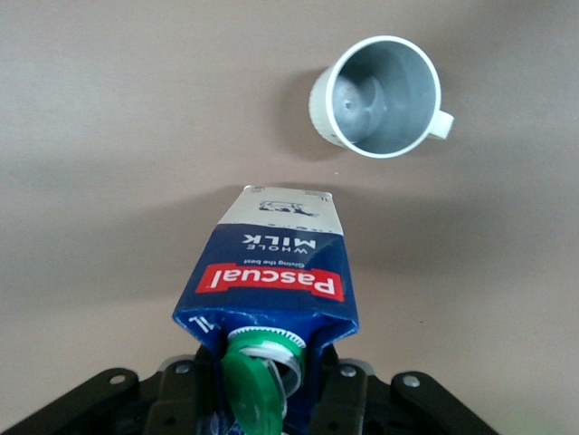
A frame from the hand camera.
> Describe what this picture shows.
A black gripper holds a blue and white Pascual whole milk carton with a green cap, with a white mug beyond it on a plain beige surface.
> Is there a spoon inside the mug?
No, there isn't.
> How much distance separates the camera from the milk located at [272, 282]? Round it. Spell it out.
fourteen centimetres
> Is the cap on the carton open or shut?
Open
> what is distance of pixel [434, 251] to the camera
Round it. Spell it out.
thirty-nine centimetres
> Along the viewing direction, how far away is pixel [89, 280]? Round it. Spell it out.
thirty-five centimetres
